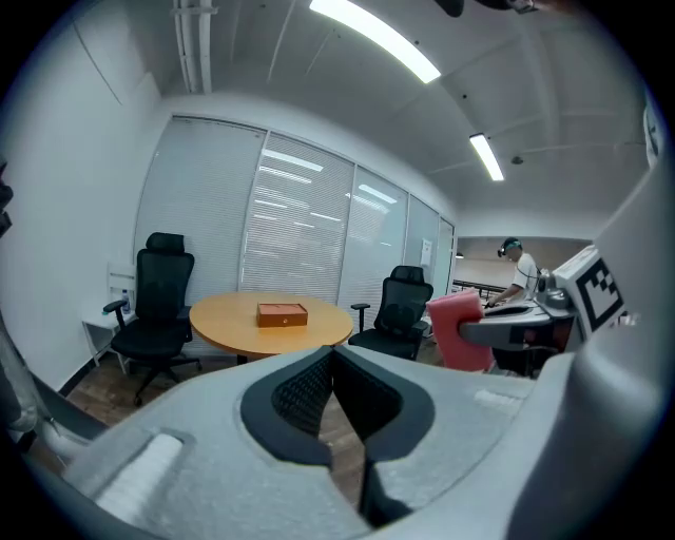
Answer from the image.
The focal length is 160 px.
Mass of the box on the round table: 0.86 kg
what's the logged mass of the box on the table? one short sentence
The box on the table has a logged mass of 0.86 kg.

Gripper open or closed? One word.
Closed

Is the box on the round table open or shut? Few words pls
shut, lid down

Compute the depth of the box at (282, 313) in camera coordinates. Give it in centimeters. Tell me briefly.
Its depth is about 76cm.

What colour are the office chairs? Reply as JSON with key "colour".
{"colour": "black"}

